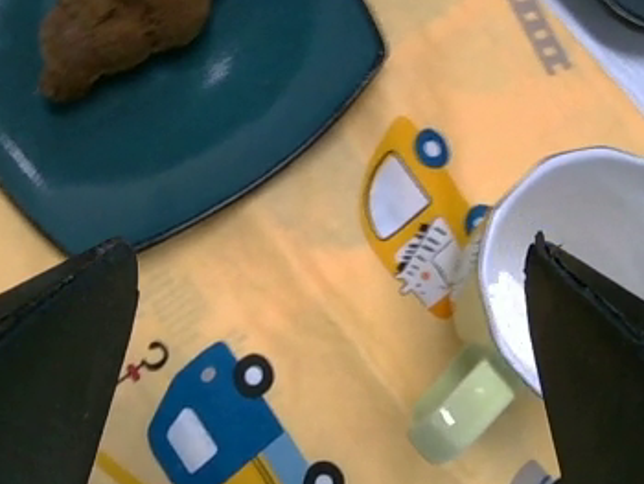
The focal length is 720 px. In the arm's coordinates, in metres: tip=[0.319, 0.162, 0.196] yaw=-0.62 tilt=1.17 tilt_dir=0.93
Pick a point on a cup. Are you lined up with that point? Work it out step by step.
Cup: pixel (624, 212)
Where the gripper would land if lowered vertically: (332, 326)
Gap right in the image ≈ 0.096 m
Gap up in the image ≈ 0.029 m
Image right, in the arm's axes = (cos(yaw), sin(yaw)) = (cos(-0.62), sin(-0.62)) = (0.814, -0.581)
Image up, in the arm's axes = (-sin(yaw), cos(yaw)) = (0.581, 0.814)
Move = gap right × image right + gap up × image up = 0.096 × (0.814, -0.581) + 0.029 × (0.581, 0.814) = (0.095, -0.032) m
Goal = tip + move = (0.319, 0.162) + (0.095, -0.032) = (0.414, 0.130) m
Length of the move = √(0.095² + (-0.032)²) = 0.100 m
Lined up (within 0.02 m)? 0.100 ≥ 0.02, so no
